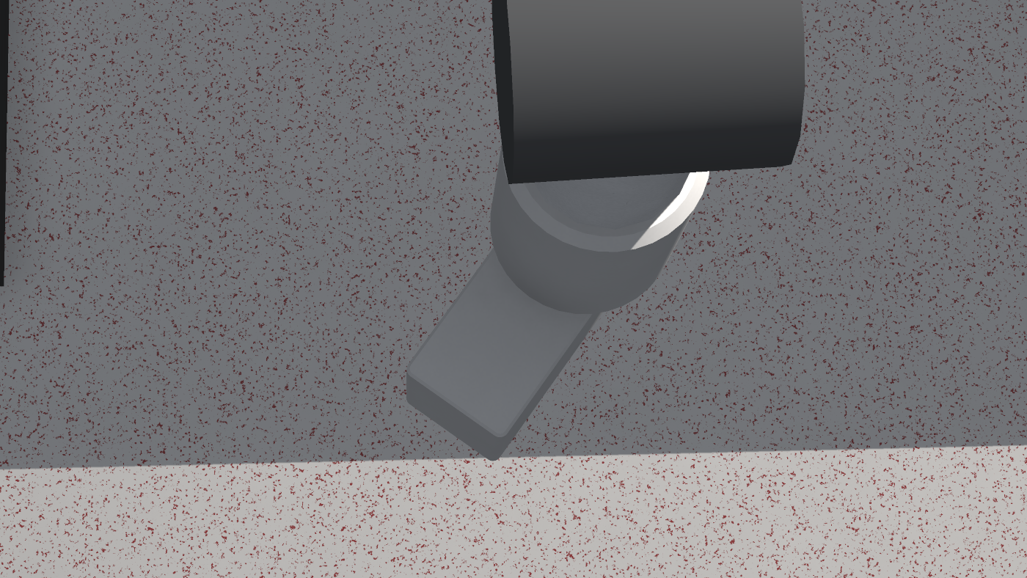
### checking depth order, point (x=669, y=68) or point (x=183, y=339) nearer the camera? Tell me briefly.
Looks like point (x=669, y=68).

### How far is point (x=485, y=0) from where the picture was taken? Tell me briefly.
Roughly 1.6 meters.

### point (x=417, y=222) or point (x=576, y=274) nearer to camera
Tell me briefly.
Point (x=576, y=274), it seems.

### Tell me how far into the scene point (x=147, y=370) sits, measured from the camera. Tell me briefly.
Looks like 1.6 meters.

